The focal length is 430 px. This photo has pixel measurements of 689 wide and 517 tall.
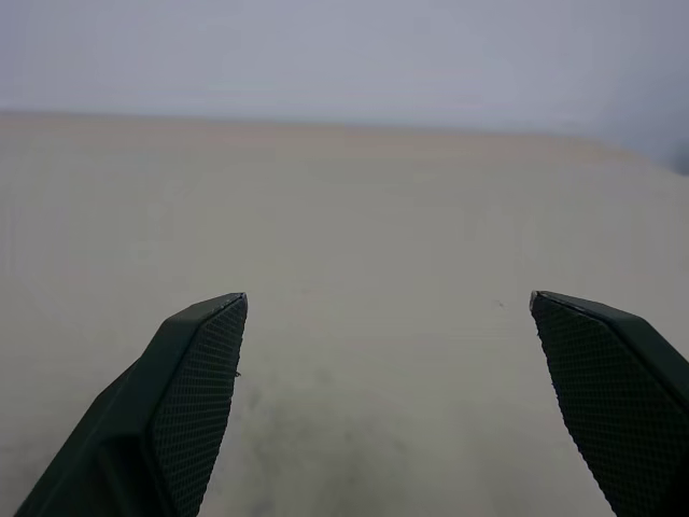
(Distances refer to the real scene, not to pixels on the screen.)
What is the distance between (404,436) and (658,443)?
0.102 metres

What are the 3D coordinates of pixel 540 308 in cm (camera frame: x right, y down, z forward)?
(4.8, 1.2, 10.0)

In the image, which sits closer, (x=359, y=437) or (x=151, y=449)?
(x=151, y=449)

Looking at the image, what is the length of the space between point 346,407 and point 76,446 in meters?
0.121

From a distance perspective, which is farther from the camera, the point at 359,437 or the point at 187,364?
the point at 359,437

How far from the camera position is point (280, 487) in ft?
0.463

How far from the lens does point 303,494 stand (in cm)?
14.0

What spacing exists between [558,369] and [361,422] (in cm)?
8.8

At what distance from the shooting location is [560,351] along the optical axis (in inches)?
3.58

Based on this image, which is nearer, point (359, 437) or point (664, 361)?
point (664, 361)

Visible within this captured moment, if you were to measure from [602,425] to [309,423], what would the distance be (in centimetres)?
10.7

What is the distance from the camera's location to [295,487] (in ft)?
0.464

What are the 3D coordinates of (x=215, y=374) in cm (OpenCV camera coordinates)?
(-2.4, 2.3, 8.4)

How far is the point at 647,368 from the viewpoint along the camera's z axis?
0.067 m

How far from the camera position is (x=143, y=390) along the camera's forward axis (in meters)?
0.063

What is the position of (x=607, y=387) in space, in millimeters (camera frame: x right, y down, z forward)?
(48, 23, 75)

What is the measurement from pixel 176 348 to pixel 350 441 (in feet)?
0.342

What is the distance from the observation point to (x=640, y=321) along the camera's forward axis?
7.7 centimetres

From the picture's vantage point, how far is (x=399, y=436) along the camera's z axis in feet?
0.509

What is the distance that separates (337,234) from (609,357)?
0.781ft

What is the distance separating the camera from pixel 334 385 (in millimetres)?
173
